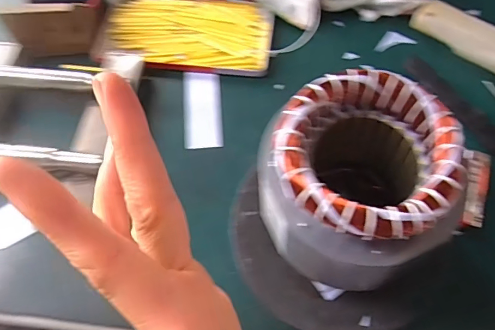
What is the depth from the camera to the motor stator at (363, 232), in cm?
35.1
